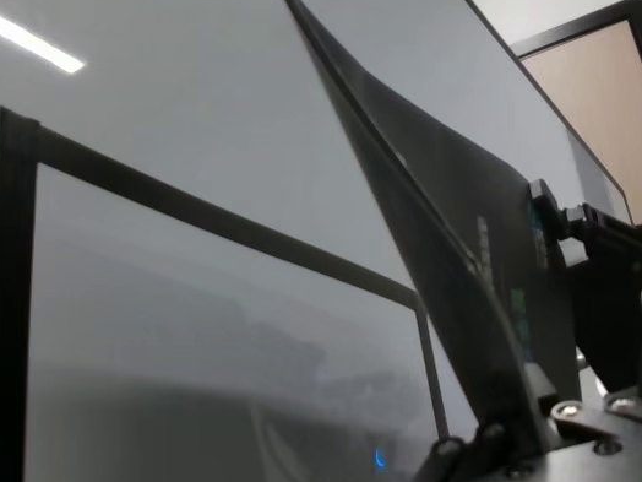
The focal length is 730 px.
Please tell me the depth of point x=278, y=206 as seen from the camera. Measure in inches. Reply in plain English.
Point x=278, y=206 lies at roughly 15.4 in from the camera.

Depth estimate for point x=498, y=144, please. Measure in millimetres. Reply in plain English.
The camera sees point x=498, y=144 at a depth of 819 mm.

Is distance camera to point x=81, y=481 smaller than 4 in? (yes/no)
no

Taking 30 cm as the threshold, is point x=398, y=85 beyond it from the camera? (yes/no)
yes

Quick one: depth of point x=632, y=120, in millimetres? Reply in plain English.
Point x=632, y=120 is at a depth of 1804 mm.

